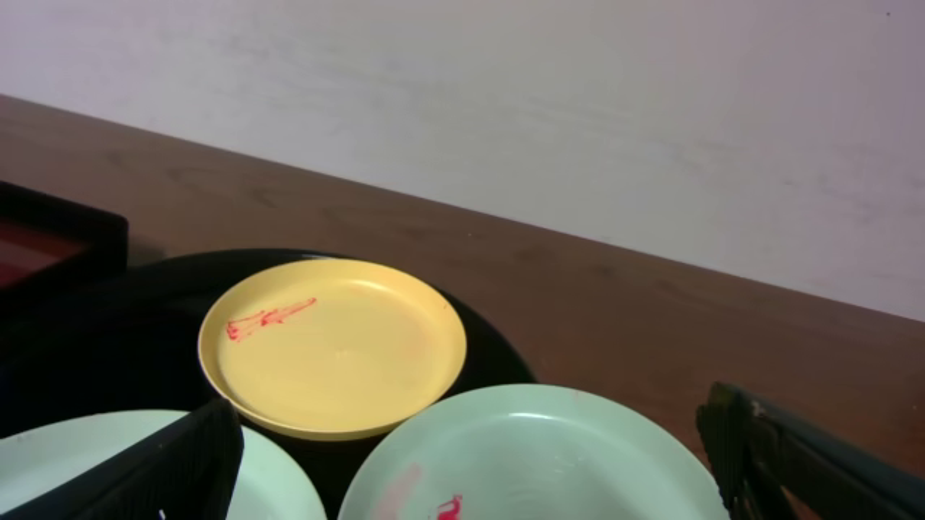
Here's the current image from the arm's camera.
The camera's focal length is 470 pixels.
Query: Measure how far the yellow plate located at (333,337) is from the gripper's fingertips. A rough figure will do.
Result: It's 11 inches.
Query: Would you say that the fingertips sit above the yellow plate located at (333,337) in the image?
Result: No.
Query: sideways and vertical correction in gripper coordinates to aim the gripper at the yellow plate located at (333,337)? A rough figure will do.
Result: It's 4 inches to the left and 5 inches down in the gripper's frame.
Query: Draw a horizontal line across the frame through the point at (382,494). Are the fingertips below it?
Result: No.
